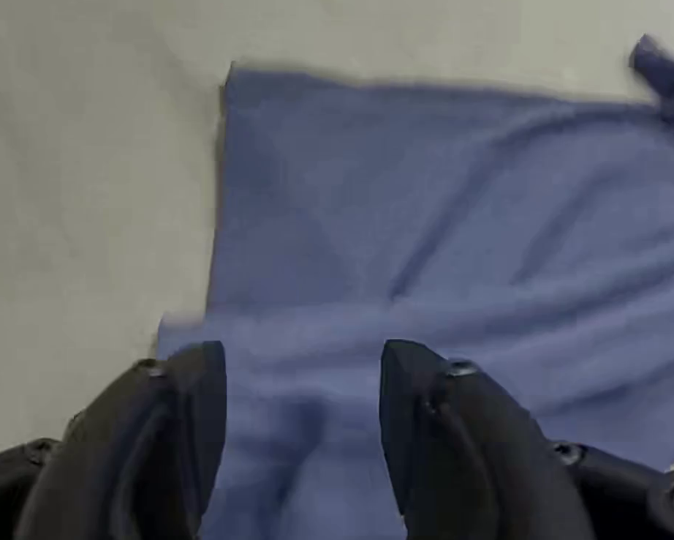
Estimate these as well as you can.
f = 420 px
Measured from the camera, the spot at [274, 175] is 23.7 cm away.
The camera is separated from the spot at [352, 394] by 18.6 cm.
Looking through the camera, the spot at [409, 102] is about 28.5 cm away.
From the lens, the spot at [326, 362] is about 19.1 cm away.
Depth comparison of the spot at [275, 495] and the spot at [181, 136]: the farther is the spot at [181, 136].
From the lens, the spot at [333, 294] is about 20.8 cm away.
